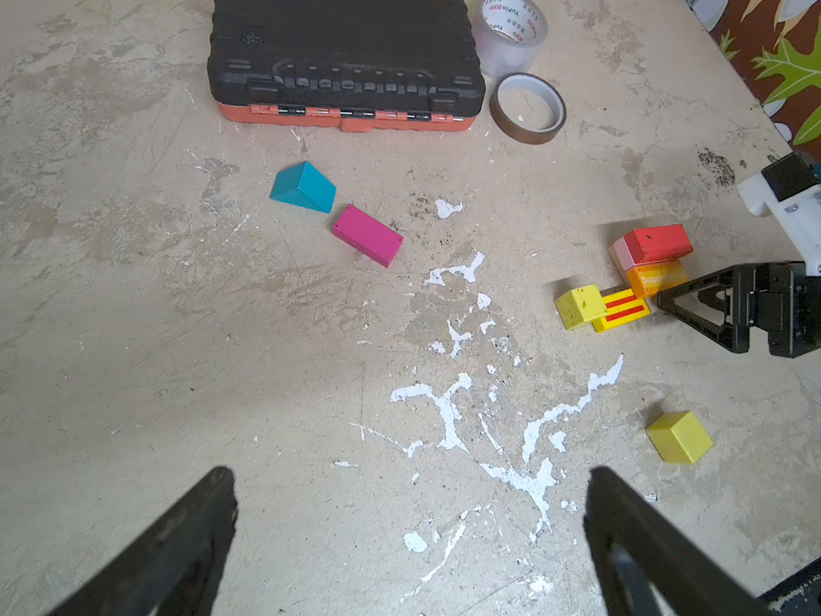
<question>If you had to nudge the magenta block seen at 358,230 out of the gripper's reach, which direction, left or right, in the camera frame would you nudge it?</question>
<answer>left</answer>
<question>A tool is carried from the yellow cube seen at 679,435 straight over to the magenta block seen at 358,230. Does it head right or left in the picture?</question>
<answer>left</answer>
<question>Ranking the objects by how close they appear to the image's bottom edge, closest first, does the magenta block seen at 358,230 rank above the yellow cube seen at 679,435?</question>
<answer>no</answer>
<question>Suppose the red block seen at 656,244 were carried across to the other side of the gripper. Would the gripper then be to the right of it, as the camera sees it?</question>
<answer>yes</answer>
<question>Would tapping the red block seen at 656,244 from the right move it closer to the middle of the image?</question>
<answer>yes</answer>
